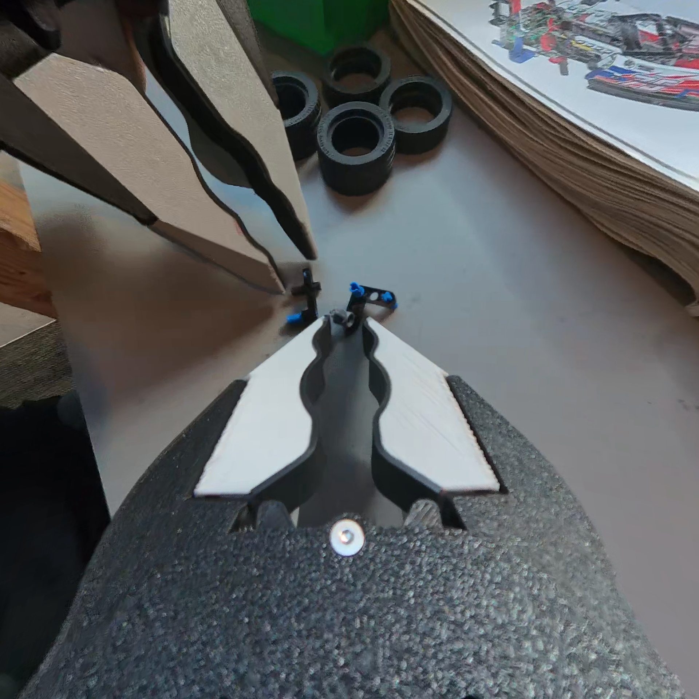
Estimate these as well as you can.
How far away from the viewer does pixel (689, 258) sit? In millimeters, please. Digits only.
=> 132
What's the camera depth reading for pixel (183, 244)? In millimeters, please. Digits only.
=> 113
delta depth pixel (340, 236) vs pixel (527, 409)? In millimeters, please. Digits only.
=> 27
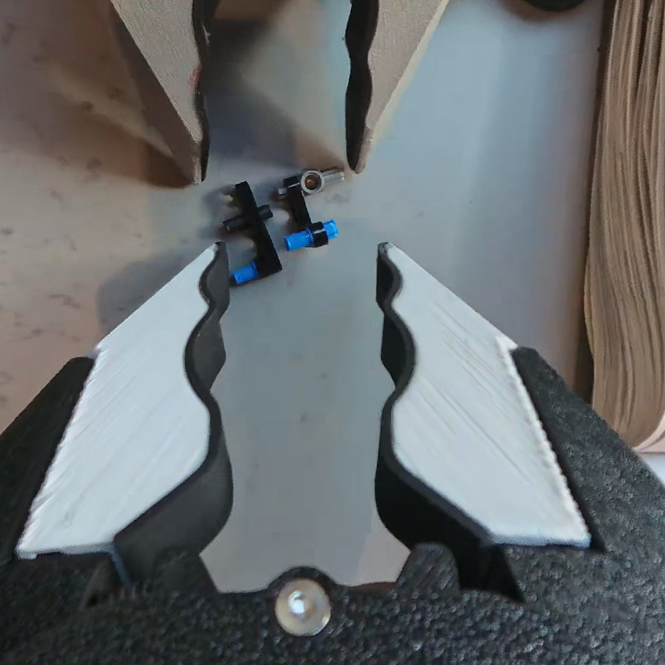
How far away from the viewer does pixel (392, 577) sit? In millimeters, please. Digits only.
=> 196
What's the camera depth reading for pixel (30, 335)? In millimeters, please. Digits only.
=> 146
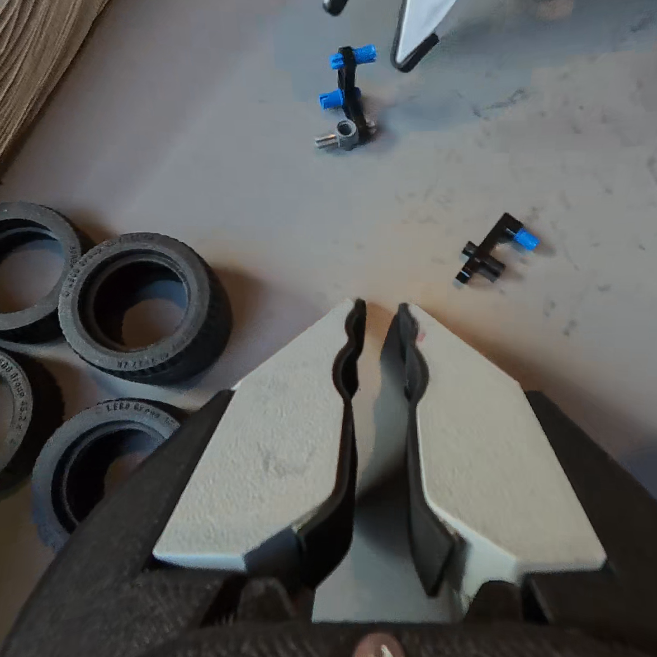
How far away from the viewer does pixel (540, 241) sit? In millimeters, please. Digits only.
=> 158
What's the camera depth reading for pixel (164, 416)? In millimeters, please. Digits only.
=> 127
